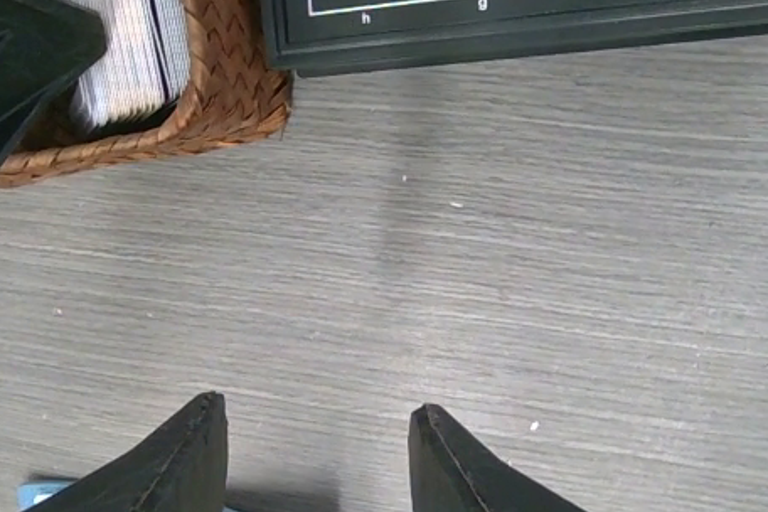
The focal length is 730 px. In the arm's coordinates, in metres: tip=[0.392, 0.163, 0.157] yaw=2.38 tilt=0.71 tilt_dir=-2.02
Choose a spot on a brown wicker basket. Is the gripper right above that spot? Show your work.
Brown wicker basket: pixel (234, 101)
Where the gripper would land: (416, 300)
Offset right in the picture ≈ -0.048 m
Offset up in the picture ≈ 0.069 m
Picture right, in the arm's axes = (cos(yaw), sin(yaw)) = (cos(2.38), sin(2.38)) = (-0.724, 0.690)
Picture up, in the arm's axes = (-sin(yaw), cos(yaw)) = (-0.690, -0.724)
Move = offset right * picture right + offset up * picture up = -0.048 * (-0.724, 0.690) + 0.069 * (-0.690, -0.724) = (-0.013, -0.083) m
Target = tip + move = (0.392, 0.163) + (-0.013, -0.083) = (0.379, 0.080) m
Distance to move = sqrt((-0.013)^2 + (-0.083)^2) = 0.084 m
Lined up (within 0.02 m)? 0.084 >= 0.02, so no
